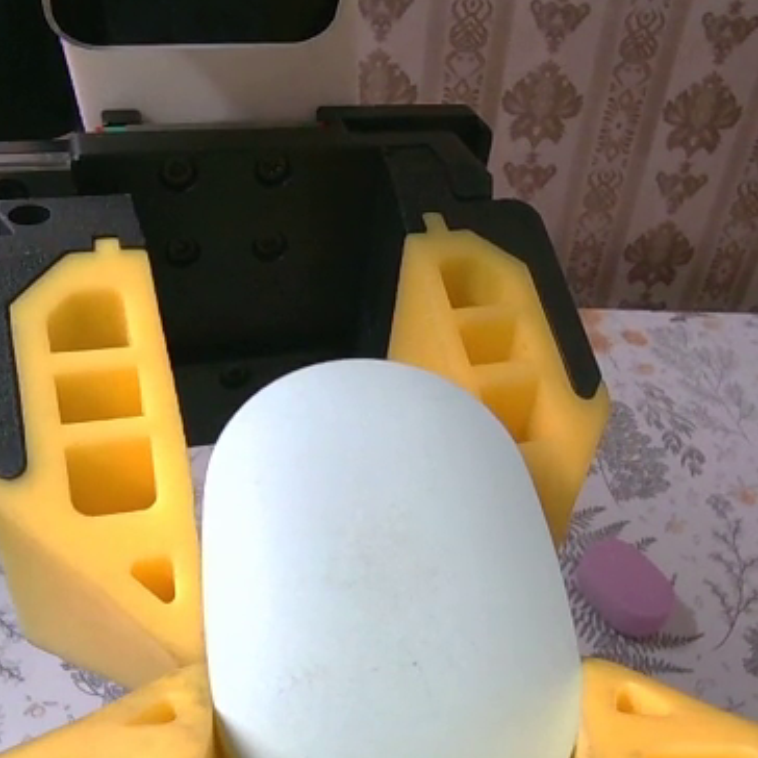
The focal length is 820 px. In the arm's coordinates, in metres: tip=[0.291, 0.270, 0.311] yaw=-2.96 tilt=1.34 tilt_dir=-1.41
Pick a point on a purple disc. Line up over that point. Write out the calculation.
Purple disc: at (617, 579)
Spot straight below the gripper: (391, 713)
Gap right in the image ≈ 0.162 m
Gap up in the image ≈ 0.249 m
Image right, in the arm's axes = (cos(yaw), sin(yaw)) = (cos(-2.96), sin(-2.96)) = (-0.984, -0.181)
Image up, in the arm's axes = (-sin(yaw), cos(yaw)) = (0.181, -0.984)
Move = gap right * image right + gap up * image up = 0.162 * (-0.984, -0.181) + 0.249 * (0.181, -0.984) = (-0.114, -0.274) m
Target = tip + move = (0.291, 0.270) + (-0.114, -0.274) = (0.177, -0.004) m
Distance to move = sqrt((-0.114)^2 + (-0.274)^2) = 0.297 m
Lined up already (within 0.02 m)? 0.297 >= 0.02, so no
